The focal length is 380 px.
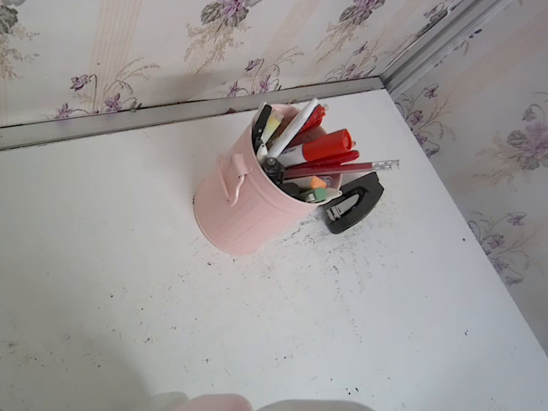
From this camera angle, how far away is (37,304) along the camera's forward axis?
26.8 centimetres

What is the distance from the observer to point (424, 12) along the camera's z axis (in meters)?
0.649

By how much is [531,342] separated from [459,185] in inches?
9.89

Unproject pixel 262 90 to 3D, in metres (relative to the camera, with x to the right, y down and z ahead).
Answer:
(-0.023, -0.155, 0.571)

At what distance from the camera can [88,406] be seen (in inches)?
10.31

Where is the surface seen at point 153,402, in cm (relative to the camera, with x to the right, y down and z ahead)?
(-9.9, 15.2, 29.1)

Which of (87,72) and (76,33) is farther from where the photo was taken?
(87,72)

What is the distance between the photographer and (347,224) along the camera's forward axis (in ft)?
1.589

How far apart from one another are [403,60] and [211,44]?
0.438m

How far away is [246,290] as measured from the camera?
0.391 m

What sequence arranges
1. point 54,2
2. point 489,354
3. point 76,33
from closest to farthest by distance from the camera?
point 54,2 → point 76,33 → point 489,354

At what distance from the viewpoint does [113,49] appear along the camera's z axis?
340mm

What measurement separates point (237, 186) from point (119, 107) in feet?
0.625

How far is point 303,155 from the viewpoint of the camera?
360mm

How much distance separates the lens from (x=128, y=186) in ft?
1.174

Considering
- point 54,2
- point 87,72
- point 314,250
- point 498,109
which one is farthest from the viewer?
point 498,109

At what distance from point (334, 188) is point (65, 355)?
0.260m

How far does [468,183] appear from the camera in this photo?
747 millimetres

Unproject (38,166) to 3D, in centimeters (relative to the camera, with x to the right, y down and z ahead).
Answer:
(-21.6, -3.5, 31.2)

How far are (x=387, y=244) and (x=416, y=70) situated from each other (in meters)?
0.348

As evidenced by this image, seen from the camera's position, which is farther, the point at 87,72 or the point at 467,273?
the point at 467,273

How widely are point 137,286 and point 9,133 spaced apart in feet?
0.620
